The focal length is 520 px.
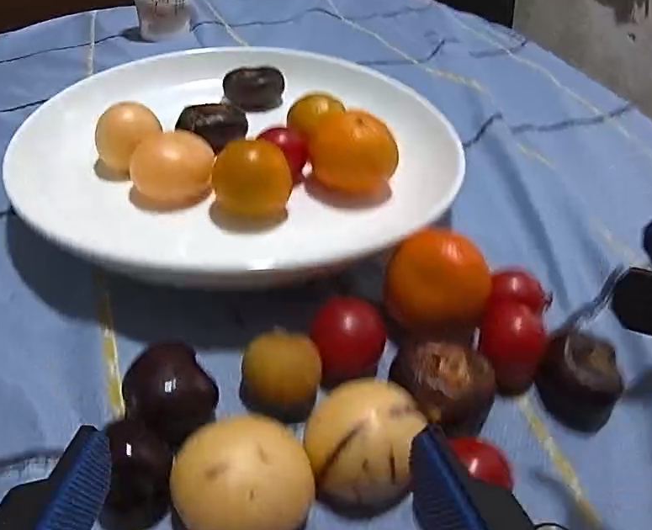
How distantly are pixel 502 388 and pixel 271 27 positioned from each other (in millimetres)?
494

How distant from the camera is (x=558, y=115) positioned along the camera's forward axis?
17.07 inches

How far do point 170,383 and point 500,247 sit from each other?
195 millimetres

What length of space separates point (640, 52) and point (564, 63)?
1133 millimetres

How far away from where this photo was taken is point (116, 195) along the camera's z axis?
26.2 cm

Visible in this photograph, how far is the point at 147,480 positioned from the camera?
13.5 cm

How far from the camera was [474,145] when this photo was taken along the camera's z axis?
0.367 meters

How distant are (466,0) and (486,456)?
173.5 centimetres

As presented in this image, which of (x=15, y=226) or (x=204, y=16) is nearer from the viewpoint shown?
(x=15, y=226)

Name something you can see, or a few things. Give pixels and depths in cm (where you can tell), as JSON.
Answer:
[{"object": "white plate", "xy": [65, 204]}, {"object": "smaller orange fruit", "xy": [251, 177], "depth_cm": 24.1}]

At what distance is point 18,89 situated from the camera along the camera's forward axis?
398mm

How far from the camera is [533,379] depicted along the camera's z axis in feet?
0.687

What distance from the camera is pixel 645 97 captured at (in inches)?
52.59

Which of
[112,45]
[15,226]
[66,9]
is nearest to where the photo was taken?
[15,226]

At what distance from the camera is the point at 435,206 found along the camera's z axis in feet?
0.760

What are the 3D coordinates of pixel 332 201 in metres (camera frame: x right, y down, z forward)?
(0.004, -0.034, 0.278)

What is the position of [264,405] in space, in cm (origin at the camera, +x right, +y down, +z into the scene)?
(-2.2, 5.0, 18.0)

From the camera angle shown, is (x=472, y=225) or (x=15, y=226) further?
(x=472, y=225)
